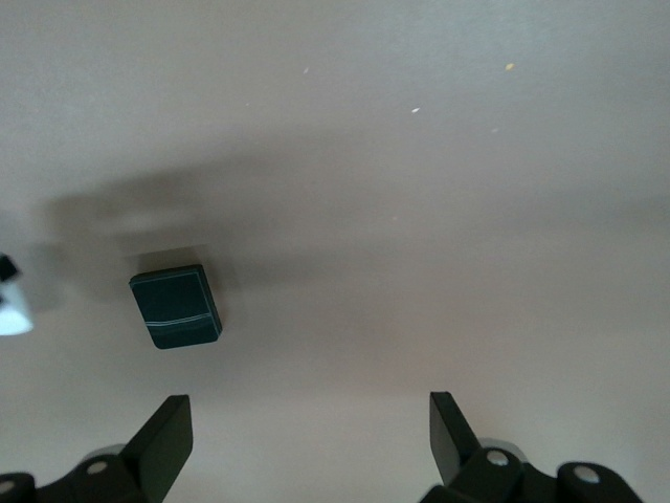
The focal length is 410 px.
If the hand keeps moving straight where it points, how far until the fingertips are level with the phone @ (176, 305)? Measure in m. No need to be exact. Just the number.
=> 0.24
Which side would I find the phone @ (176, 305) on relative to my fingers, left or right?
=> left
